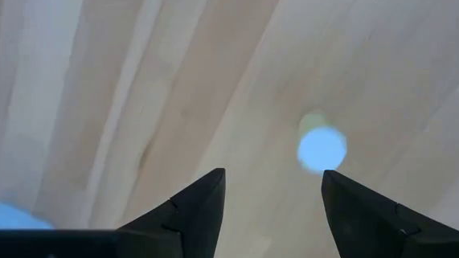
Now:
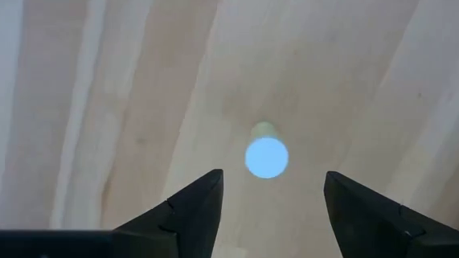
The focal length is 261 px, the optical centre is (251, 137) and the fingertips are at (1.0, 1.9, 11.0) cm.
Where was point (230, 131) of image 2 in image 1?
[278, 117]
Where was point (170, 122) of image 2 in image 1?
[218, 99]
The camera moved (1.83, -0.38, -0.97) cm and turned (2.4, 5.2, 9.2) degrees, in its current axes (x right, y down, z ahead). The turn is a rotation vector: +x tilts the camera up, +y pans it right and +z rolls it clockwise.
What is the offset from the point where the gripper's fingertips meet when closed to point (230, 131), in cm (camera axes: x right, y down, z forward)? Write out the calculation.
Match in image 1: (278, 117)
Lens distortion: small
Without the rotation = (278, 117) rotated by (-2.4, -5.2, -9.2) degrees = (252, 126)
Shift in x = 252 - 230 = 22 px
Pixels from centre = 252 - 251 = 1 px
Depth = (focal length · move right - pixels from centre · move ahead) / shift = (261 · 1.83 - 1 · (-0.97)) / 22 = (477.63 - (-0.97)) / 22 = 478.6 / 22 = 21.8 cm
Right of the camera = (x - centre x) · depth / focal length = (230 - 251) · 21.8 / 261 = -1.8 cm
Down from the camera = (y - centre y) · depth / focal length = (131 - 137) · 21.8 / 261 = -0.5 cm
Offset = (right, down, depth) - fingertips = (-1.8, -0.5, 21.8) - (1.0, 1.9, 11.0) = (-2.8, -2.4, 10.8) cm
Between the fingers? no
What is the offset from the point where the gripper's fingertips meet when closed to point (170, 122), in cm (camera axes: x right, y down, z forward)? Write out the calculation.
Match in image 1: (218, 99)
Lens distortion: small
Without the rotation = (218, 99) rotated by (-2.4, -5.2, -9.2) degrees = (189, 117)
Shift in x = 189 - 170 = 19 px
Pixels from centre = 189 - 251 = -62 px
Depth = (focal length · move right - pixels from centre · move ahead) / shift = (261 · 1.83 - (-62) · (-0.97)) / 19 = (477.63 - 60.14) / 19 = 417.49 / 19 = 22.0 cm
Right of the camera = (x - centre x) · depth / focal length = (170 - 251) · 22.0 / 261 = -6.8 cm
Down from the camera = (y - centre y) · depth / focal length = (122 - 137) · 22.0 / 261 = -1.3 cm
Offset = (right, down, depth) - fingertips = (-6.8, -1.3, 22.0) - (1.0, 1.9, 11.0) = (-7.8, -3.2, 11.0) cm
Between the fingers? no
